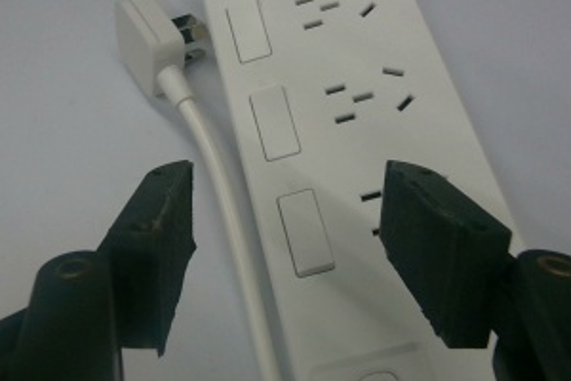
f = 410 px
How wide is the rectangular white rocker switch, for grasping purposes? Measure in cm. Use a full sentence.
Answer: The width across the rectangular white rocker switch works out to 1.4 cm.
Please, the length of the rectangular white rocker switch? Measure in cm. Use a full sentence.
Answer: The longest side of the rectangular white rocker switch is approximately 2.9 cm.
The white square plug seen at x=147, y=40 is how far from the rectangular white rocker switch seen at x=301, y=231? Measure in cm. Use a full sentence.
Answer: The 3D distance between the rectangular white rocker switch and the white square plug comes to 9.8 cm.
